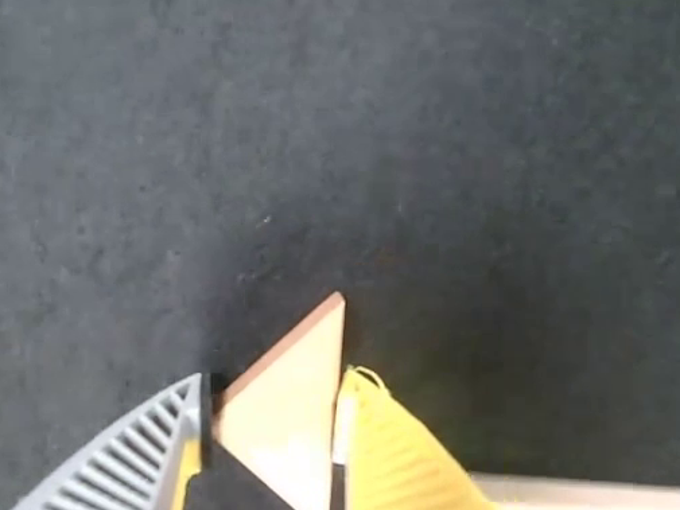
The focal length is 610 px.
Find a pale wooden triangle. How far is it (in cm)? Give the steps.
Position in the image: (286, 415)
Opposite edges: (222, 404), (334, 413)
Size in pixels = √((334 − 222)² + (413 − 404)²) = 112 px
Real size ≈ 2.2 cm
Depth = focal length × real size ÷ size in pixels = 610 × 2.2 ÷ 112 = 12.0 cm
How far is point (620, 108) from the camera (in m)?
0.10
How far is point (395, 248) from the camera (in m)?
0.11
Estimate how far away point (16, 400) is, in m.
0.12
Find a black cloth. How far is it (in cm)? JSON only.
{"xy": [38, 147], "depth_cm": 10.0}
